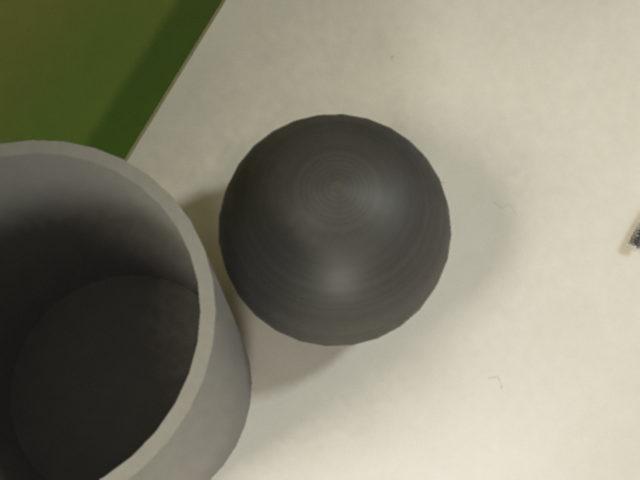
Prompt: What is the direct line distance between the surface at [370, 349] and the ball at [334, 230]? Use a full sentence.
Response: The vector from the surface at [370, 349] to the ball at [334, 230] has a length of 6.9 cm.

Prompt: What's the range from the camera to the surface at [130, 215]? Use a full sentence.
Response: The surface at [130, 215] appears at a camera distance of 20.3 cm.

Prompt: The surface at [183, 68] is how far from the surface at [2, 188]? Use a full sentence.
Response: A straight line from the surface at [2, 188] to the surface at [183, 68] would be 12.0 cm long.

Prompt: Depth estimate for the ball at [334, 230], please. Use a full sentence.
Response: The camera sees the ball at [334, 230] at a depth of 20.6 cm.

Prompt: the surface at [116, 350] or the surface at [2, 188] nearer to camera
Use a full sentence.
Response: For the surface at [116, 350] versus the surface at [2, 188], closer to the camera is the surface at [2, 188].

Prompt: Quick one: depth of the surface at [370, 349]? Use a full sentence.
Response: From the look of it, the surface at [370, 349] is 26.2 cm from the camera.

Prompt: Is the surface at [547, 81] or the surface at [366, 446] the nearer one? Use a full sentence.
Response: Looking at the surface at [547, 81] and the surface at [366, 446], what sits nearer the lens is the surface at [366, 446].

Prompt: At what distance from the camera does the surface at [183, 68] appear? Use a full sentence.
Response: Looking through the camera, the surface at [183, 68] is about 29.3 cm away.

